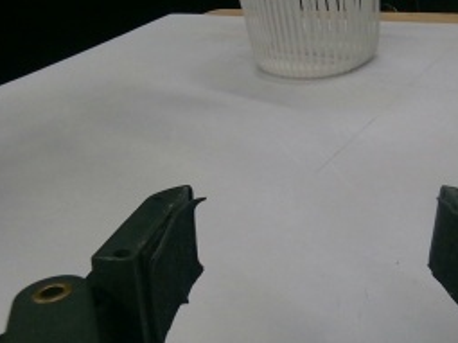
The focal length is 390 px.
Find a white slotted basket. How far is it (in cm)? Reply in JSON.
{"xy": [311, 24], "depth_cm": 32.1}
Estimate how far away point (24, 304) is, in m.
0.065
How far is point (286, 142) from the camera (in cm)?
27.7
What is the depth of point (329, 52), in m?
0.337
